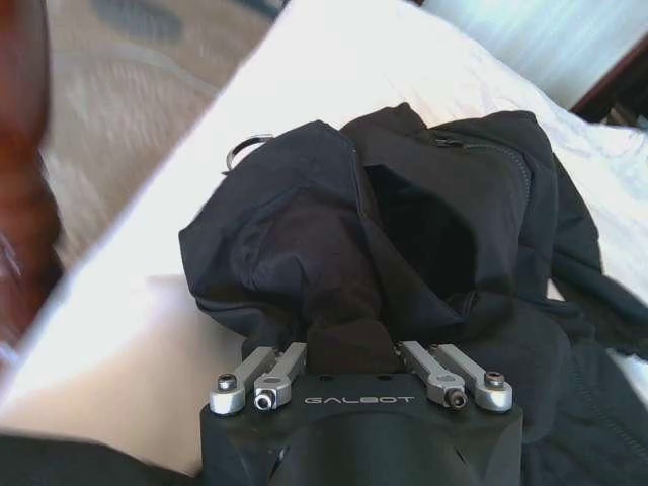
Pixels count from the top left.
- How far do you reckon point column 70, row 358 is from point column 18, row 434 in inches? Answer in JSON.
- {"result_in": 1.7}
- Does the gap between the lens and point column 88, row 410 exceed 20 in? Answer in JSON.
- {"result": false}
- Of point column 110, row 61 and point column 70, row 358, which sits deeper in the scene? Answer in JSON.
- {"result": "point column 110, row 61"}
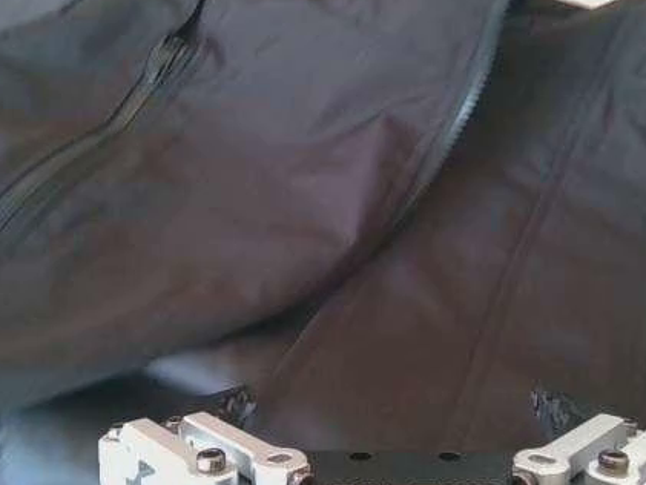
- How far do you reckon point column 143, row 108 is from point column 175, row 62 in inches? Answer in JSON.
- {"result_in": 1.7}
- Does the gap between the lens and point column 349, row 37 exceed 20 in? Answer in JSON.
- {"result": false}
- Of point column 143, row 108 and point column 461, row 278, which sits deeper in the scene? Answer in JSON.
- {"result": "point column 143, row 108"}
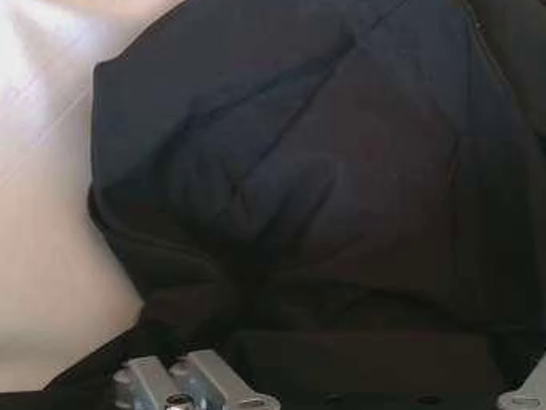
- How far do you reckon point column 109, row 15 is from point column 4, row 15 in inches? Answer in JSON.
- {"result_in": 1.4}
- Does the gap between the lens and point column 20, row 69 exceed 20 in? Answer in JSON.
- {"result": false}
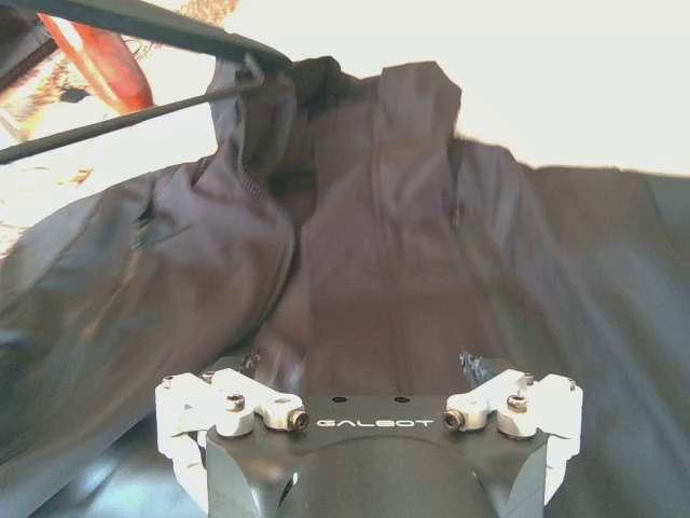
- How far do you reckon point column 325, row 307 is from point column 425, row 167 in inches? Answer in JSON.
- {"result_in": 5.8}
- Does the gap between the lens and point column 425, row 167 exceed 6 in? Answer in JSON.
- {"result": true}
